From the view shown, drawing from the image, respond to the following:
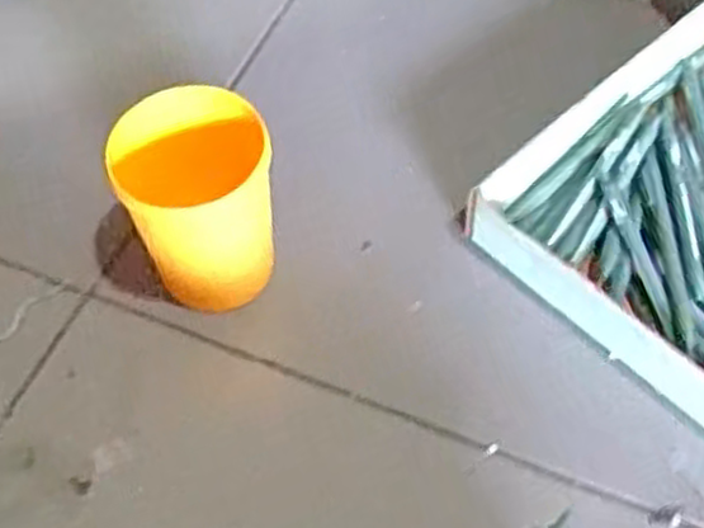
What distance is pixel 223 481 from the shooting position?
1.803 feet

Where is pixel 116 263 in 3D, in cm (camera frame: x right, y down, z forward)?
(-15.3, 0.0, 61.7)

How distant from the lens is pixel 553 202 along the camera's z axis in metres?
0.614

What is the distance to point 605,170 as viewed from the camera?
60.9 centimetres

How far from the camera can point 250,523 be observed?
0.535 metres

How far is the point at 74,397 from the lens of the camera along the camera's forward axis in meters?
0.577

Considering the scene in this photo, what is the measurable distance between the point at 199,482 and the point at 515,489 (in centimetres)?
18.1

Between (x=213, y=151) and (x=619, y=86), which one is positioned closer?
(x=213, y=151)

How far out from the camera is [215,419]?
0.570 m

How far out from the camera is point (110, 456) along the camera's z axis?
55.7cm

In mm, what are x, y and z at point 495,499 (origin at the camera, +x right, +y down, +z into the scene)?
(81, 133, 537)

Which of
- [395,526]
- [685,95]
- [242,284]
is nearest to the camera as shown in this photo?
[395,526]

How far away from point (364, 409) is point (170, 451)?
0.383ft

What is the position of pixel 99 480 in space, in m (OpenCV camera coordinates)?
(-0.146, 0.125, 0.550)

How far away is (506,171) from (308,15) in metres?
0.240

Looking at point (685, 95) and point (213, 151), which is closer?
point (213, 151)

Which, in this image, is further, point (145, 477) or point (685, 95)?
point (685, 95)

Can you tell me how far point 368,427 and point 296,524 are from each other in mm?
71

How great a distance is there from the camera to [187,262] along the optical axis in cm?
56.2

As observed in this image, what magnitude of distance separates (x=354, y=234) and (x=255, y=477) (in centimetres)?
17.4

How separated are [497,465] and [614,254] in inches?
5.96

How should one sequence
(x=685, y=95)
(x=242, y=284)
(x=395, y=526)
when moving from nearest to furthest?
1. (x=395, y=526)
2. (x=242, y=284)
3. (x=685, y=95)

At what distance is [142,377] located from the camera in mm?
582
